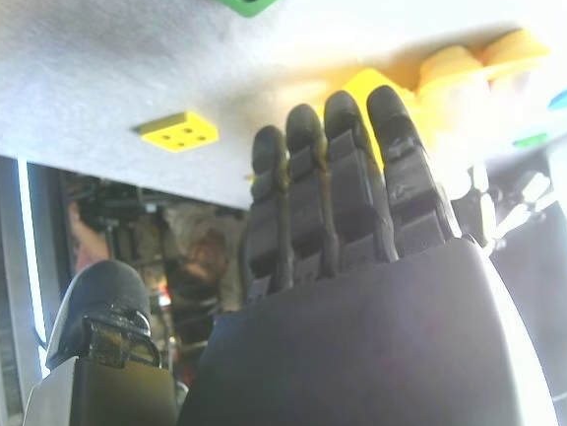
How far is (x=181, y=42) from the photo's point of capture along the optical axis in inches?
6.52

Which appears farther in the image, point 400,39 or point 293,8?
point 400,39

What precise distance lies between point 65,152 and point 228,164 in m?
0.143

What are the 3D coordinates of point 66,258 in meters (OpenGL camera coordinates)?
(-0.292, -0.062, -0.449)

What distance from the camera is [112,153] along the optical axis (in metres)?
0.274

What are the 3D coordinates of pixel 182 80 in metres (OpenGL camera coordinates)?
(-0.058, 0.076, -0.196)

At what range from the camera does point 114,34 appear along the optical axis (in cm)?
15.2

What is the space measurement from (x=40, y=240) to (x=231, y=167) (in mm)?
275

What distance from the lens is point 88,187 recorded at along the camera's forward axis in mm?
885

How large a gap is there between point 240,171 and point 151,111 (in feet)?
0.538

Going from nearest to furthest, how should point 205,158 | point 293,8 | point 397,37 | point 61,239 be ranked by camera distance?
1. point 293,8
2. point 397,37
3. point 205,158
4. point 61,239

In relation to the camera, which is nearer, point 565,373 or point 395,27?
point 395,27

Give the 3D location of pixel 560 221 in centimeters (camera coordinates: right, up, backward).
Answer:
(48.4, -1.4, -53.7)

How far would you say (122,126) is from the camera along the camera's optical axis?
0.235 m

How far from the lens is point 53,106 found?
0.648ft

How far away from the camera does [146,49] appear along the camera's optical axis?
0.544 feet

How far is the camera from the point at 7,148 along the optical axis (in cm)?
23.2

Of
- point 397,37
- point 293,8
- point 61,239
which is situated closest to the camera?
point 293,8

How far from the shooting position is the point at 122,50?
16.4 centimetres

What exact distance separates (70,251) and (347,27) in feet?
1.502

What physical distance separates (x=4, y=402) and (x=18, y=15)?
16.04 inches

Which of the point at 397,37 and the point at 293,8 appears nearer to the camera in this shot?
the point at 293,8

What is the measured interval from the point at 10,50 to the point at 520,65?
0.877ft
